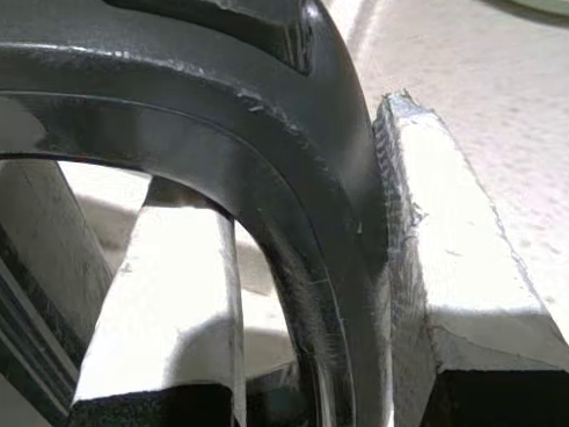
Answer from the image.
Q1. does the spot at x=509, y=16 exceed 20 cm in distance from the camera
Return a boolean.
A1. true

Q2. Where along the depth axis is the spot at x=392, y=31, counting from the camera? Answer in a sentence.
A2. The camera's distance to the spot at x=392, y=31 comes out to 44.5 cm.

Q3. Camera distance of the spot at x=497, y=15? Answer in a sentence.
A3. The camera is separated from the spot at x=497, y=15 by 45.6 cm.

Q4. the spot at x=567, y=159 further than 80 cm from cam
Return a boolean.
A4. false

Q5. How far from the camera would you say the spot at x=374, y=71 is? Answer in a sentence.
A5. The camera's distance to the spot at x=374, y=71 comes out to 42.6 cm.

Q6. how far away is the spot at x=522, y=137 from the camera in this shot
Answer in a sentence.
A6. The picture puts the spot at x=522, y=137 at a depth of 40.5 cm.

